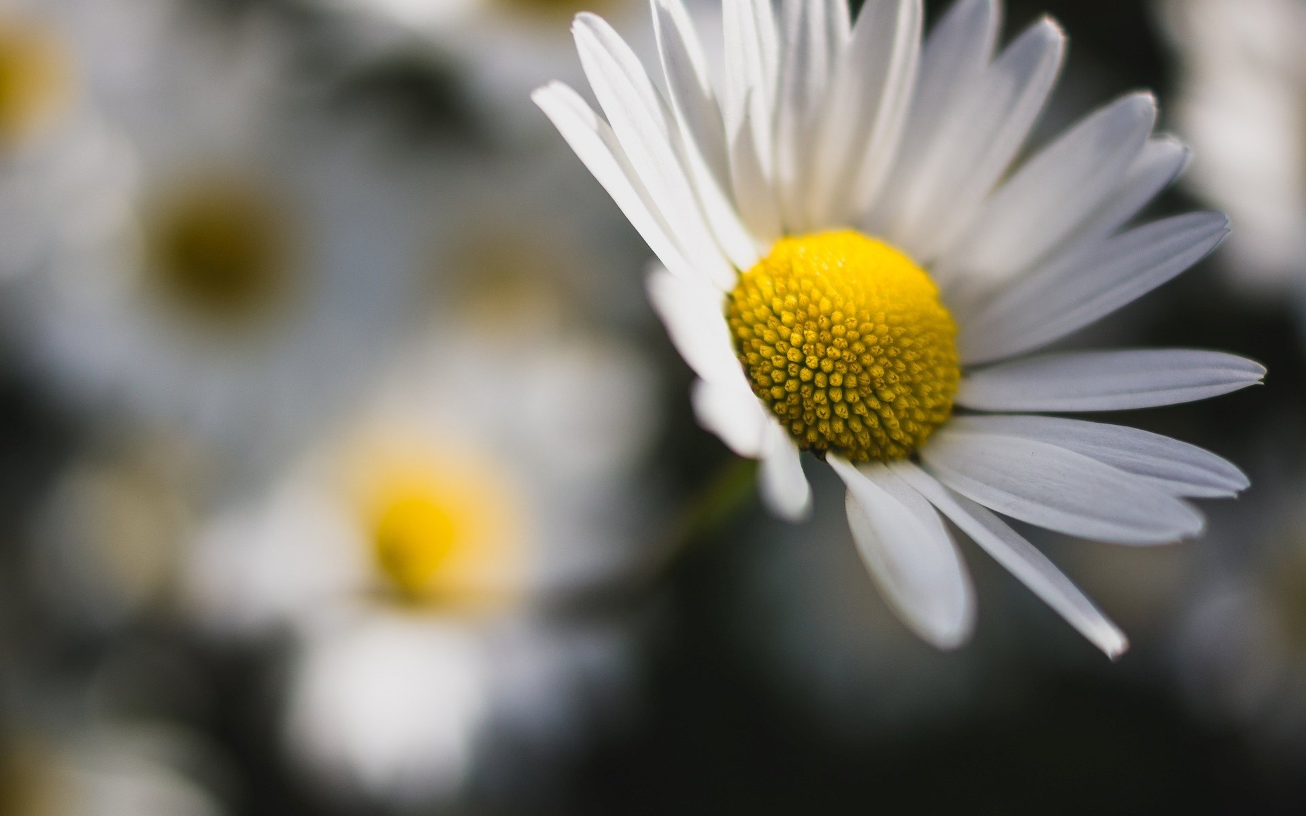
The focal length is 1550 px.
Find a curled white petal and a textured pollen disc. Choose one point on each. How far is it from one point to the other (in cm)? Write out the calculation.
Curled white petal: pixel (1057, 489), depth ~ 8.4 cm
Textured pollen disc: pixel (847, 346), depth ~ 9.1 cm
Offset across the image ~ 1.3 cm
Depth offset = 9.1 - 8.4 = 0.7 cm
Total distance = sqrt(offset across the image**2 + depth offset**2) = sqrt(1.3**2 + 0.7**2) = 1.5 cm
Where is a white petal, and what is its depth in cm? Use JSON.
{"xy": [1108, 380], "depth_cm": 9.0}
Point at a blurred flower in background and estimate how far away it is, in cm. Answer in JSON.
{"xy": [447, 556], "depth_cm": 16.7}
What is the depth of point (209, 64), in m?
0.152
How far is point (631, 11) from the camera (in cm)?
16.7
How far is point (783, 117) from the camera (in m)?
0.092
